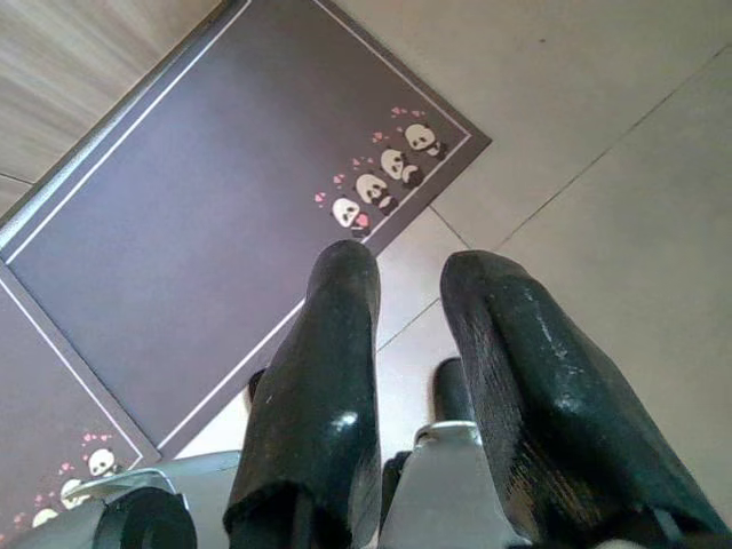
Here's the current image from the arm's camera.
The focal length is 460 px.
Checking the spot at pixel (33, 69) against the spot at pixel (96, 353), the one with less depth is the spot at pixel (33, 69).
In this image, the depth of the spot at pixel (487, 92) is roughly 66 centimetres.
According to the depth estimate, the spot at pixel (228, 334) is 68 centimetres from the camera.
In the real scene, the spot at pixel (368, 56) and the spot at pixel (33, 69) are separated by 43 centimetres, point to point.
